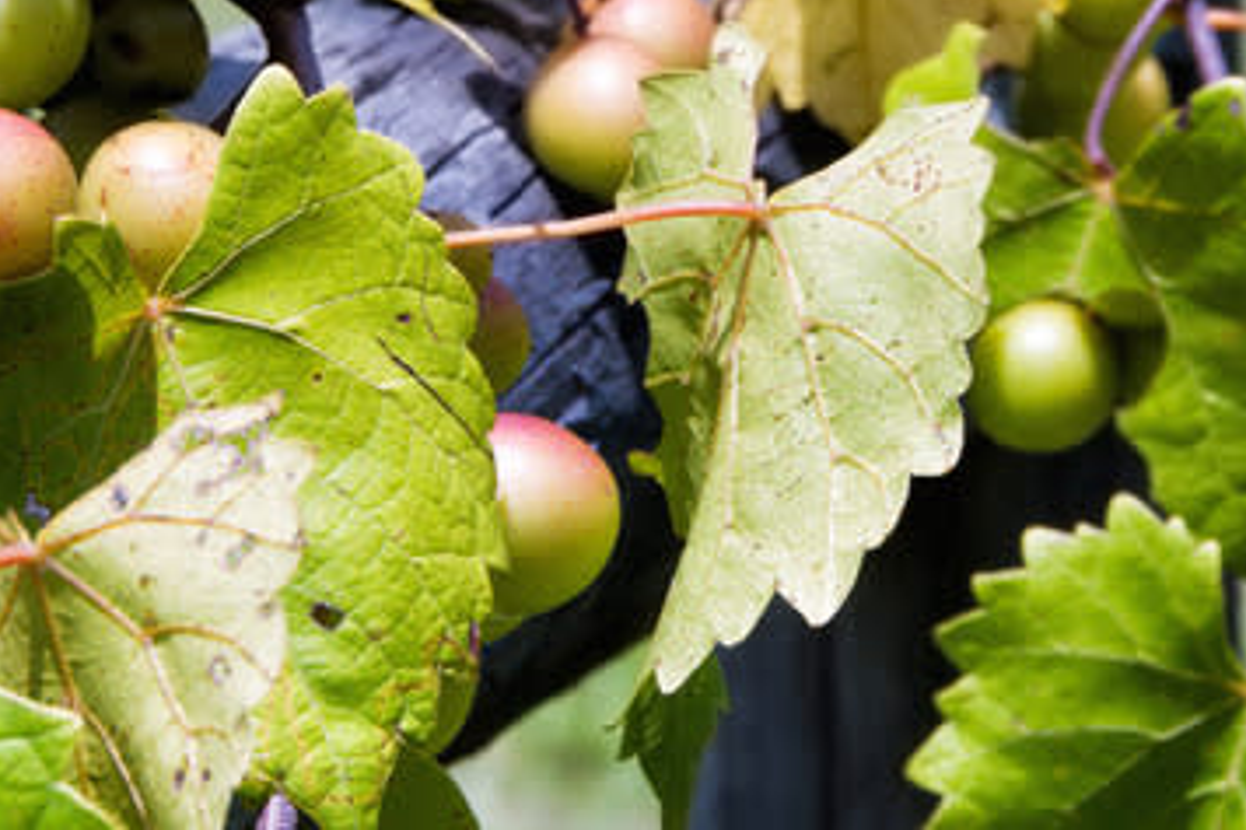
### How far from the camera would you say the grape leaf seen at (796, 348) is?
Approx. 37.7 cm

